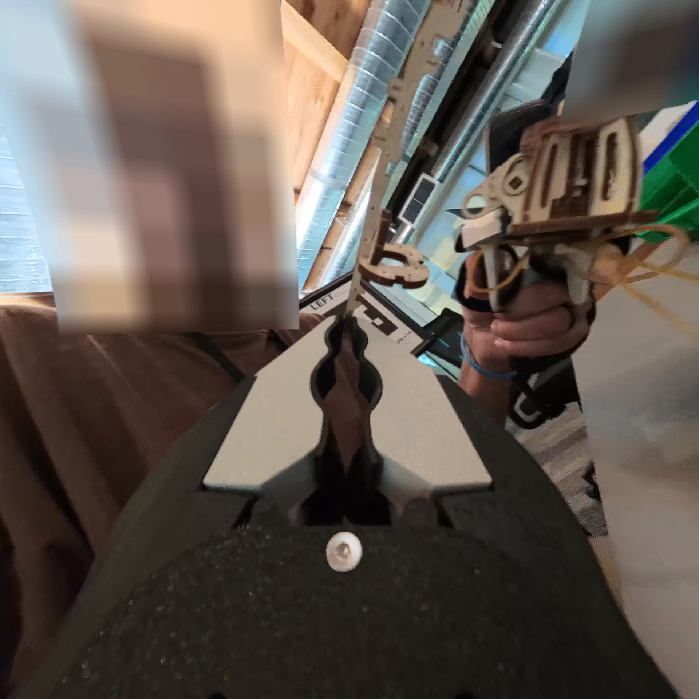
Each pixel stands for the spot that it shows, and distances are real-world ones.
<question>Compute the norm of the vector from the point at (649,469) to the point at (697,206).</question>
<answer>30.8 cm</answer>
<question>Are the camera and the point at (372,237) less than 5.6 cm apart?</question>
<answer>no</answer>
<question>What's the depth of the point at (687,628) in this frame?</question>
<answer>9.6 cm</answer>
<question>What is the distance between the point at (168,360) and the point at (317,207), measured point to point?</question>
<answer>314.0 cm</answer>
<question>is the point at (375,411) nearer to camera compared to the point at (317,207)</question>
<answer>yes</answer>
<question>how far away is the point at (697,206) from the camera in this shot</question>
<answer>29.3 cm</answer>
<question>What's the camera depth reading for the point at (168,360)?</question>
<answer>27.4 cm</answer>
